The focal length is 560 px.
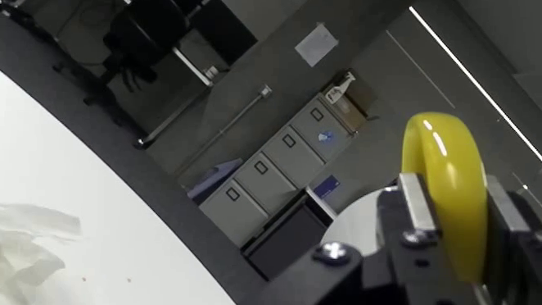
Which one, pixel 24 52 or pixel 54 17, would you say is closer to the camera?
pixel 24 52

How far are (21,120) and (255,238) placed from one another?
383.4 cm

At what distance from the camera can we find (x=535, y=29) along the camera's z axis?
160.16 inches

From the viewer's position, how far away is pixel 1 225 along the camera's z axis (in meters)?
0.404

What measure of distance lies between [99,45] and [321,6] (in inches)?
72.47

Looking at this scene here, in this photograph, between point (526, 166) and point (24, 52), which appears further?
point (526, 166)

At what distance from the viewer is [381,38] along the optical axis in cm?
474.2

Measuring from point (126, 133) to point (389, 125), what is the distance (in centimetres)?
213.7

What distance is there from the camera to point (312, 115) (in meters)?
4.416

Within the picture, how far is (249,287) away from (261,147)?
114.1cm

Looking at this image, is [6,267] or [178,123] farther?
[178,123]

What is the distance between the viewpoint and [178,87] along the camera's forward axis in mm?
4706

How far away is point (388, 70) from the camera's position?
4.749 meters

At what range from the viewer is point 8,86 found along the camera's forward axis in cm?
74.5

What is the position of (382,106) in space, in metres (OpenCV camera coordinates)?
(0.974, -0.401, 4.759)

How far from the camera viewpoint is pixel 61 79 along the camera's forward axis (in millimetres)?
4117

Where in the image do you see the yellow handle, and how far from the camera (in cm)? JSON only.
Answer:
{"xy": [464, 217], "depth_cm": 14.2}

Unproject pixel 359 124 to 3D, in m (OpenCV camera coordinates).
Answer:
(0.715, -0.226, 4.405)
